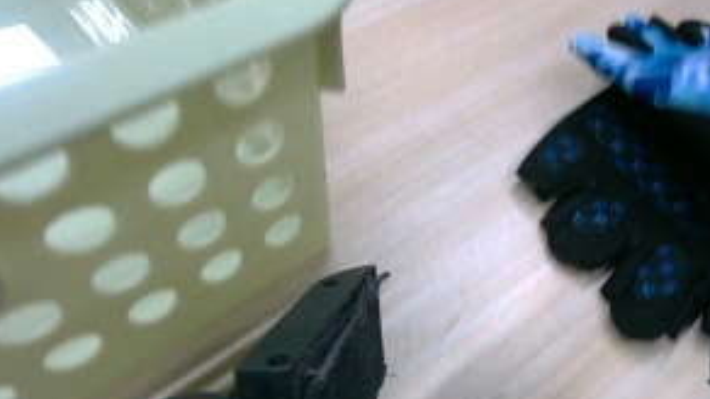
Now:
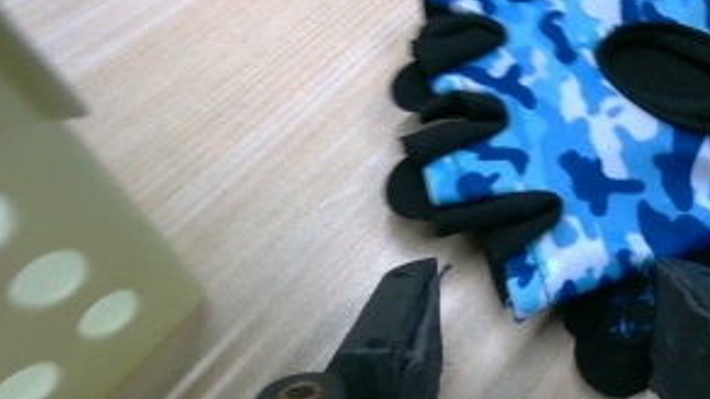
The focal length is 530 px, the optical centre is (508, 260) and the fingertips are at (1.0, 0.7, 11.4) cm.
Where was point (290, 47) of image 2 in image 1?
[420, 76]
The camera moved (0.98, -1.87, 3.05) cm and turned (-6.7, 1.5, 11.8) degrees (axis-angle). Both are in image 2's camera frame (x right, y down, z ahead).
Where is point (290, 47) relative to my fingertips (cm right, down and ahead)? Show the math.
Same point in image 1: (420, 76)
Lens distortion: small
Corrected for the turn = (420, 76) rotated by (6.7, -1.5, -11.8) degrees = (357, 27)
Shift in x = 357 − 290 = 67 px
Pixels from centre = 357 − 508 = -151 px
Depth = (focal length × move right − pixels from centre × move ahead) ÷ shift = (530 × 0.98 − (-151) × 3.05) ÷ 67 = (519.4 − (-460.55)) ÷ 67 = 979.95 ÷ 67 = 14.6 cm
Right of the camera = (x − centre x) × depth ÷ focal length = (290 − 508) × 14.6 ÷ 530 = -6.0 cm
Down from the camera = (y − centre y) × depth ÷ focal length = (47 − 260) × 14.6 ÷ 530 = -5.9 cm
From the fingertips = (right, down, depth) − fingertips = (-6.0, -5.9, 14.6) − (1.0, 0.7, 11.4) = (-7.0, -6.6, 3.2) cm
Between the fingers? no
